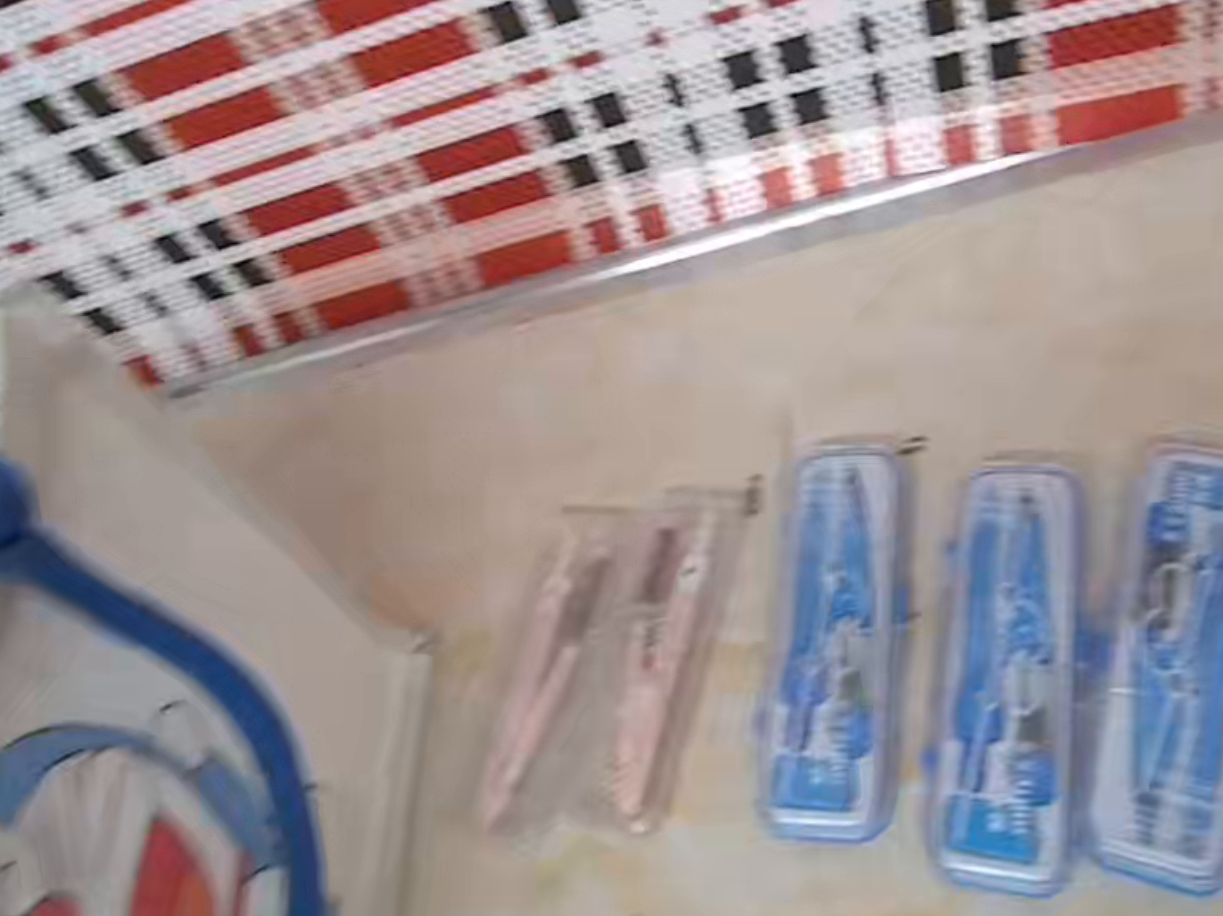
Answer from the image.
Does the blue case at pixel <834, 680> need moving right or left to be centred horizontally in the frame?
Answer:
left
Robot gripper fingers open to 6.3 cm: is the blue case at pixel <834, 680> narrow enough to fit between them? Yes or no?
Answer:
yes
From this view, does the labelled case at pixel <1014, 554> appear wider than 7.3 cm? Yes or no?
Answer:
no
